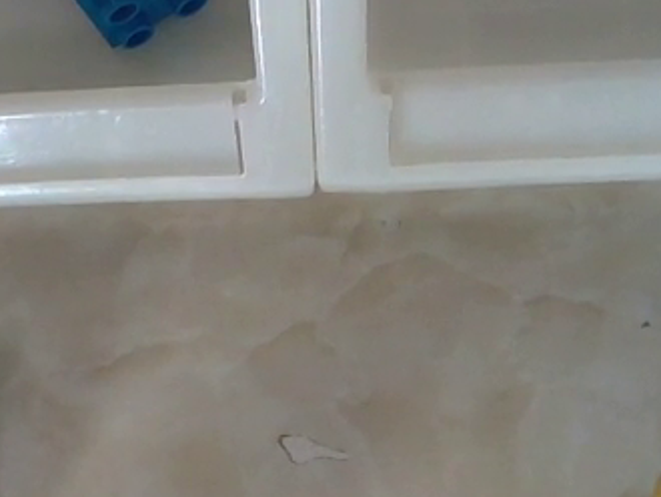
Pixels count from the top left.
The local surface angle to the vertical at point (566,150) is 46°.
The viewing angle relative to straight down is 6°.
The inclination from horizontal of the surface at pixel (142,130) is 45°.
